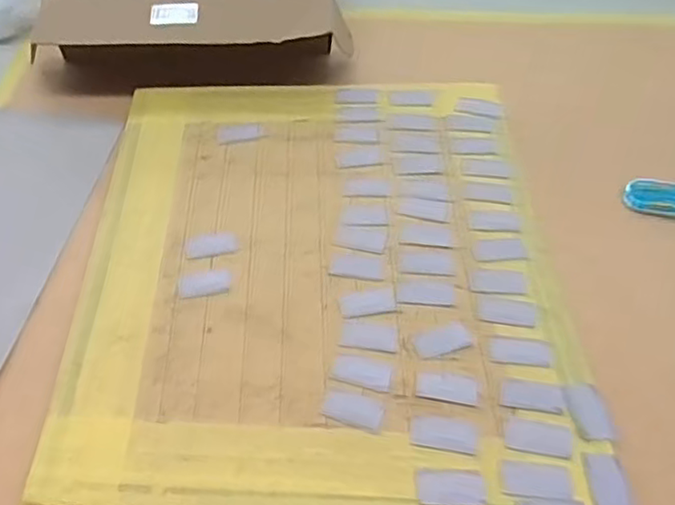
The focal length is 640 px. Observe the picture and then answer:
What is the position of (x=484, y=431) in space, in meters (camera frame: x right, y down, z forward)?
(0.099, 0.124, 0.450)

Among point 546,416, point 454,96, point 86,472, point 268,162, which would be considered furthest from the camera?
point 454,96

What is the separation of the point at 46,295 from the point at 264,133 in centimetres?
27.4

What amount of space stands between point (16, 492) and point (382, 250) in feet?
1.109

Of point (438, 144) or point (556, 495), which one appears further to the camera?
point (438, 144)

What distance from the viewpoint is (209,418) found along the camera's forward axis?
0.444 metres

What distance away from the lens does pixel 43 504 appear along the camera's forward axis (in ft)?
1.278

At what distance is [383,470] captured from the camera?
1.400ft

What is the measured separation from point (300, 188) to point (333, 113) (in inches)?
4.56

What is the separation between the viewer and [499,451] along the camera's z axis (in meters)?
0.439

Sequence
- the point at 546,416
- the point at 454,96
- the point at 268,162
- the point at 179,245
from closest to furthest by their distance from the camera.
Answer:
1. the point at 546,416
2. the point at 179,245
3. the point at 268,162
4. the point at 454,96

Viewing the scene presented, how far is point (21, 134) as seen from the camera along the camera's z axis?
657 mm

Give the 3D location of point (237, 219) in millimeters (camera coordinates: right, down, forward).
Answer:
(-91, -30, 571)

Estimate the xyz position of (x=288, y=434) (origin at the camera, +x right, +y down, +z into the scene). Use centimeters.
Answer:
(-3.5, 12.8, 44.0)

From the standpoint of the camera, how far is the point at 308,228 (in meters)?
0.567

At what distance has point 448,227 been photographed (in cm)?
57.5

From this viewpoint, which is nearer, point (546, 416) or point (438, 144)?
point (546, 416)

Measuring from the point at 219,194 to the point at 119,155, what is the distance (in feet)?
0.390

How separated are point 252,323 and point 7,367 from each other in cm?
19.2

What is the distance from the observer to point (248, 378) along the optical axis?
1.533 feet

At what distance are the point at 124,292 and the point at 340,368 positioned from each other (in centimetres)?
18.8

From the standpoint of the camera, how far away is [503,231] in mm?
575
